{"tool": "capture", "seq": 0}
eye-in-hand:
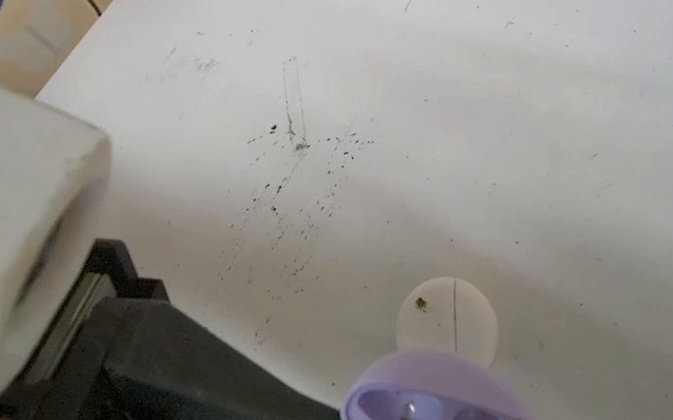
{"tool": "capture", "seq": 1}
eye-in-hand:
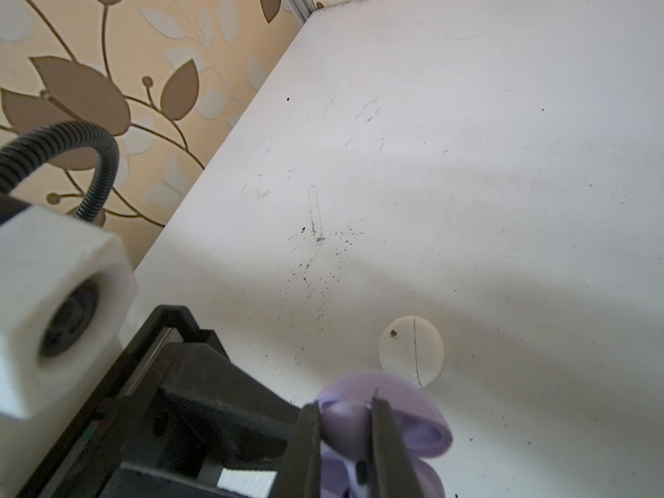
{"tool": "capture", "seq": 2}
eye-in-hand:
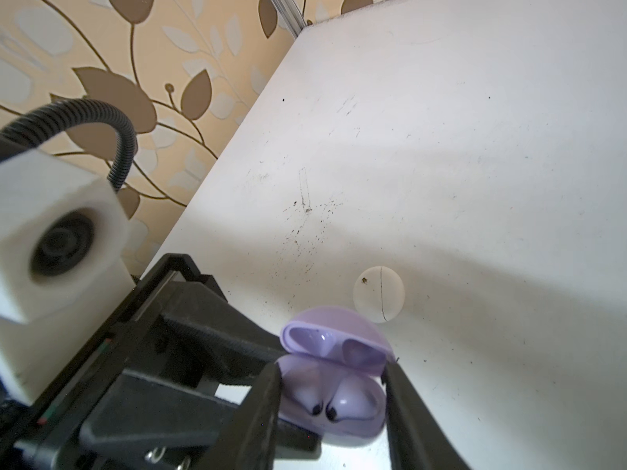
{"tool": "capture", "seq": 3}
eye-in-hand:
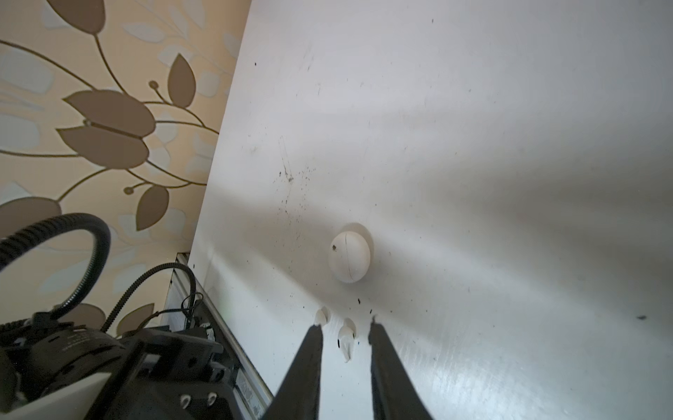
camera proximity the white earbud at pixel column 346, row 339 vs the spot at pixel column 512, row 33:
The spot at pixel column 512, row 33
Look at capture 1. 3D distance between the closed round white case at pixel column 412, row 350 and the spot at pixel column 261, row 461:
133 millimeters
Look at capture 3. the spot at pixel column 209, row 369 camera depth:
167 millimeters
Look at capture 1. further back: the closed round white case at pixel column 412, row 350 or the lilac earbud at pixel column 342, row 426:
The closed round white case
